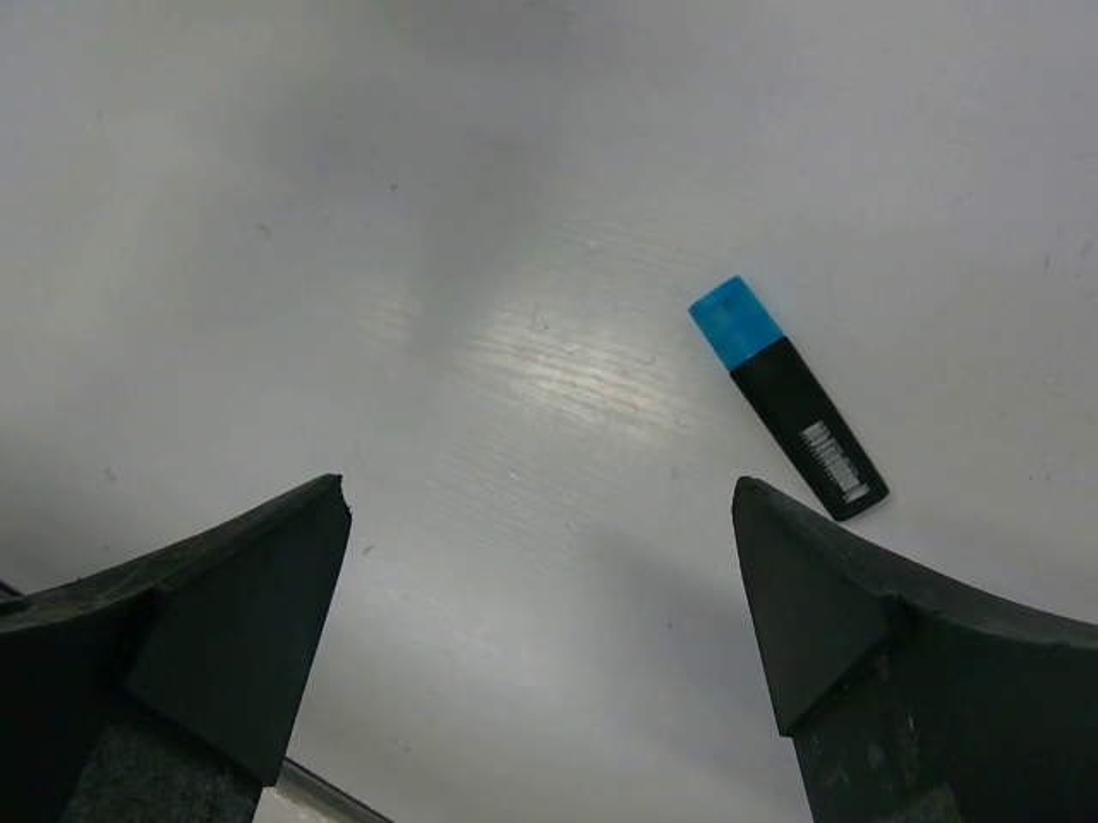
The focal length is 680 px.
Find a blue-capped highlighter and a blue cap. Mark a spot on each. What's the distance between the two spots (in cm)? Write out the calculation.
Blue-capped highlighter: pixel (760, 359), depth ≈ 26.6 cm
Blue cap: pixel (729, 316), depth ≈ 27.2 cm
Gap in the image plane ≈ 2.1 cm
Depth gap = 27.2 − 26.6 = 0.6 cm
Total distance = √(gap in the image plane² + depth gap²) = √(2.1² + 0.6²) = 2.2 cm
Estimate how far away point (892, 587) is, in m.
0.085
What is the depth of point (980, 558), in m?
0.253
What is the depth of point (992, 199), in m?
0.263
